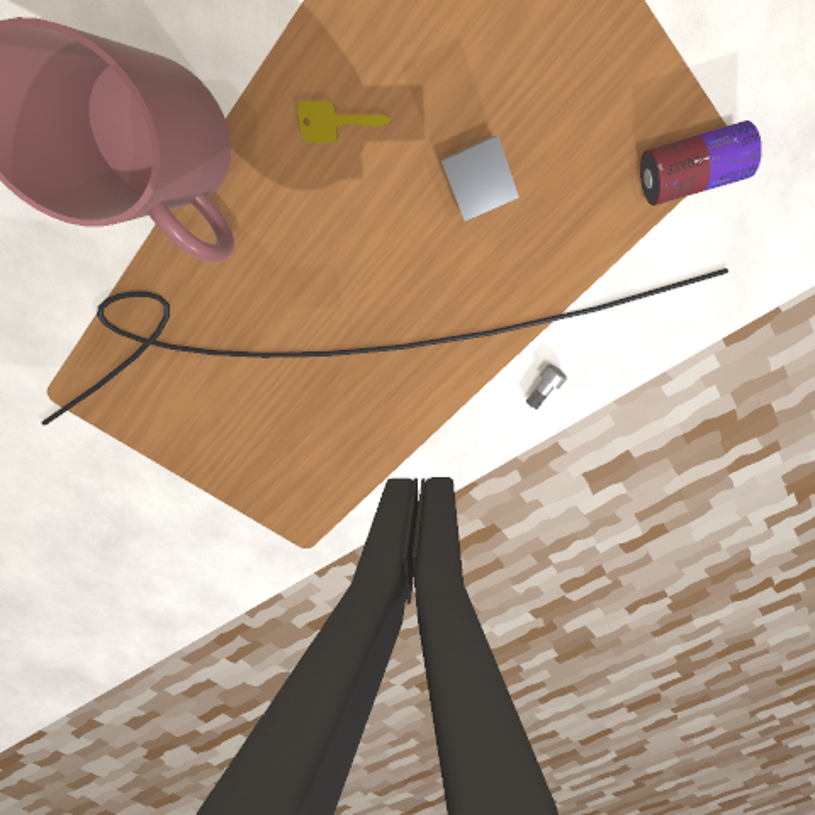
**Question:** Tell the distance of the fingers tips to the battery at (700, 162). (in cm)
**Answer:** 28.9 cm

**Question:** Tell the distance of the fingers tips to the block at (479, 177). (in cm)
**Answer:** 23.8 cm

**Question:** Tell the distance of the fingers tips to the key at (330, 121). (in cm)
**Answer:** 28.1 cm

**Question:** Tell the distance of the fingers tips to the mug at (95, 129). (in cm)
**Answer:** 33.6 cm

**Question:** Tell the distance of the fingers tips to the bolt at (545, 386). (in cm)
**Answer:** 28.1 cm

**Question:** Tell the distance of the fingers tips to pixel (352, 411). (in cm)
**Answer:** 29.9 cm

